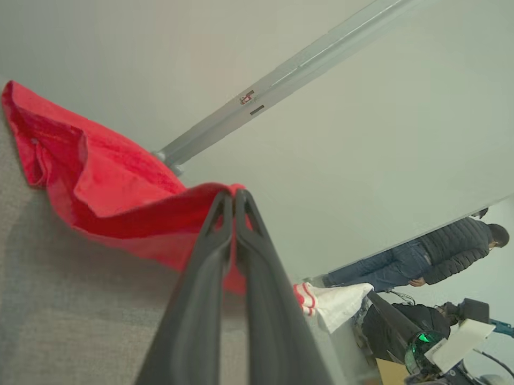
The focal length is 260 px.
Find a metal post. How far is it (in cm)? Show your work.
Pixel: (335, 46)
Edge pixels: (284, 62), (300, 87)
Apparent size = sqrt((300 - 284)**2 + (87 - 62)**2) = 30 px
Actual size ~ 6.5 cm
Depth = focal length * actual size / apparent size = 260 * 6.5 / 30 = 56.3 cm
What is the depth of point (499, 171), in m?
0.909
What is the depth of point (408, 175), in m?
0.856
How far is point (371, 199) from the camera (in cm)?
92.4
